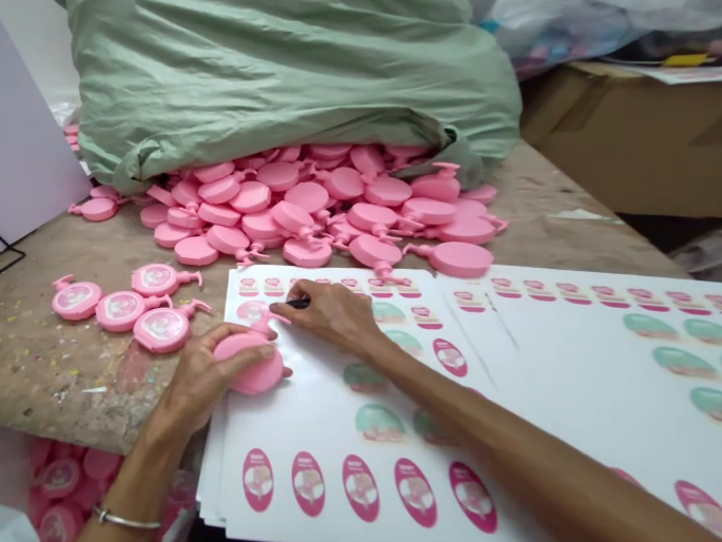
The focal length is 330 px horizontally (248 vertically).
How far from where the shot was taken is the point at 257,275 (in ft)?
1.473

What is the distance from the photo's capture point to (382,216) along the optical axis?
0.541 meters

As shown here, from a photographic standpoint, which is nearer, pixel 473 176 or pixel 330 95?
pixel 330 95

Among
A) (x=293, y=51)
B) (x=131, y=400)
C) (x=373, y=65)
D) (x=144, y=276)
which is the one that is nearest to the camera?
(x=131, y=400)

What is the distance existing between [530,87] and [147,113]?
0.812m

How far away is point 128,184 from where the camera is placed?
1.340ft

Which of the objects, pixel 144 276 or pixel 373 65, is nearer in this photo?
pixel 144 276

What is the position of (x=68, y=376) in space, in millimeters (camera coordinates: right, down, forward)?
(-308, 170, 296)

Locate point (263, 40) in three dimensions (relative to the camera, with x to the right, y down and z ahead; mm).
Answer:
(-115, -439, 419)

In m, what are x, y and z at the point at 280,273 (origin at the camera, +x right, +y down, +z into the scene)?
(-0.101, 0.007, 0.461)

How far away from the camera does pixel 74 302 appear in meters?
0.330

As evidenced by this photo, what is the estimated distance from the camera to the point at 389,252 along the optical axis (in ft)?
1.676

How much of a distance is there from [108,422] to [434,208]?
0.544m

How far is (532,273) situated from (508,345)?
152 millimetres

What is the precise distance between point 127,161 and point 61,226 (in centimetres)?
24.2

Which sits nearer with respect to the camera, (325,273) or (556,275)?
(325,273)

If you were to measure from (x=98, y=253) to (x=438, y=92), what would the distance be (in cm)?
60.7

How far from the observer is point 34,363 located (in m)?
0.291

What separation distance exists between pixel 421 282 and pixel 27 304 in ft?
1.778

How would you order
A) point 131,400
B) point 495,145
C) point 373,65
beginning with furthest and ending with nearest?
point 495,145 → point 373,65 → point 131,400

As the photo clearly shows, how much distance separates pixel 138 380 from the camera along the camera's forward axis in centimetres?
31.9

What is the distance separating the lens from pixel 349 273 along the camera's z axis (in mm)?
501

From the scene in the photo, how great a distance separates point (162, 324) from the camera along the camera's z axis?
346 mm
